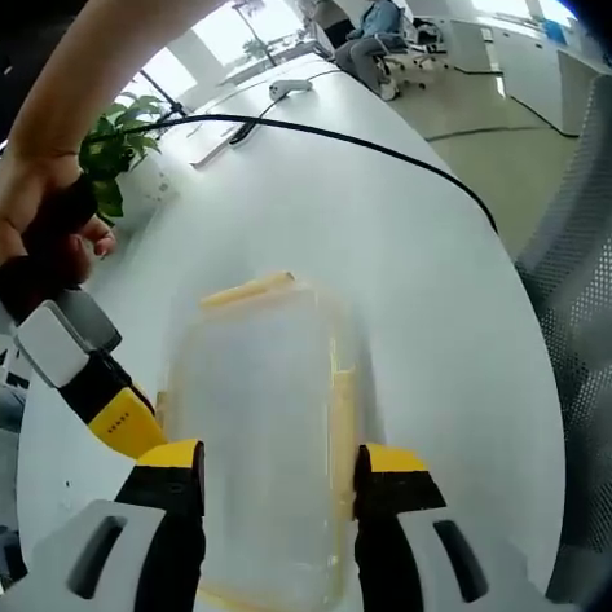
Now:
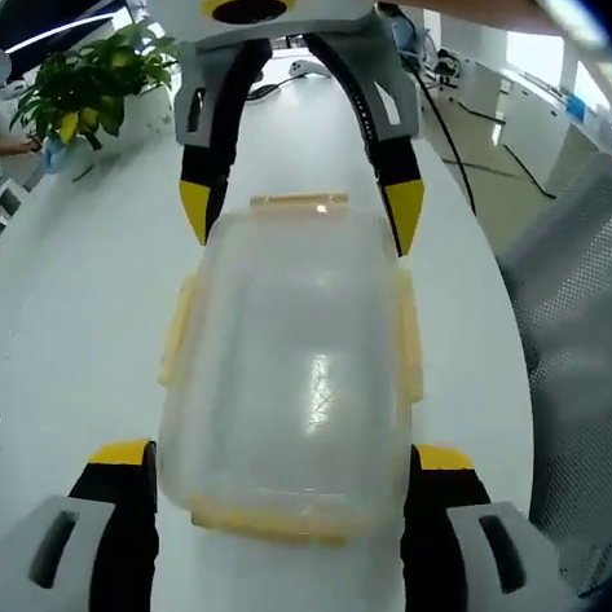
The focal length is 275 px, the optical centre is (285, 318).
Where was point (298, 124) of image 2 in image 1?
[281, 159]
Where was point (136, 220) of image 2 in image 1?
[151, 303]
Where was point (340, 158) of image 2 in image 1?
[324, 188]
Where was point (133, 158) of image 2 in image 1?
[144, 232]
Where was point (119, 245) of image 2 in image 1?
[140, 330]
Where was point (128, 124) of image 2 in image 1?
[129, 201]
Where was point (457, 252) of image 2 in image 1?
[464, 274]
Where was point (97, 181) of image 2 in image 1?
[118, 261]
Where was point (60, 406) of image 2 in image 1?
[114, 479]
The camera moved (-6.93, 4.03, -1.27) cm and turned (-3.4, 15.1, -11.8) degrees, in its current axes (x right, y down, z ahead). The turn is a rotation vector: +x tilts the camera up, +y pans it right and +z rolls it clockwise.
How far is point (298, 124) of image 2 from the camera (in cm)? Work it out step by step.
Same point in image 1: (281, 159)
Lens distortion: too large to triangulate
Depth ≈ 36.4 cm
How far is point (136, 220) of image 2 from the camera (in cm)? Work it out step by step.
Same point in image 1: (151, 303)
Lens distortion: too large to triangulate
Depth ≈ 30.4 cm
